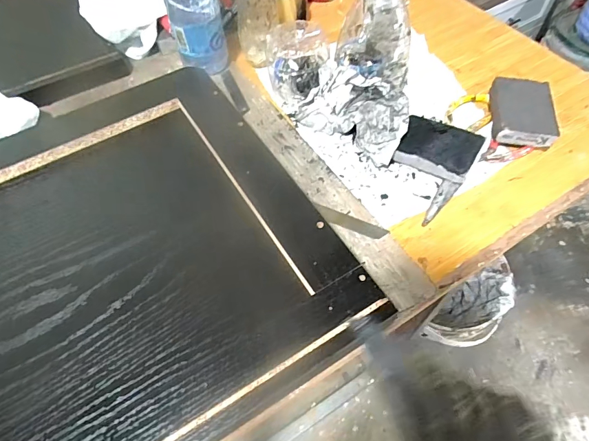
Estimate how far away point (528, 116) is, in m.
0.489
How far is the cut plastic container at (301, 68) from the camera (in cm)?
53.5
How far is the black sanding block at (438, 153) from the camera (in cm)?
47.6
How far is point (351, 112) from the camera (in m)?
0.476
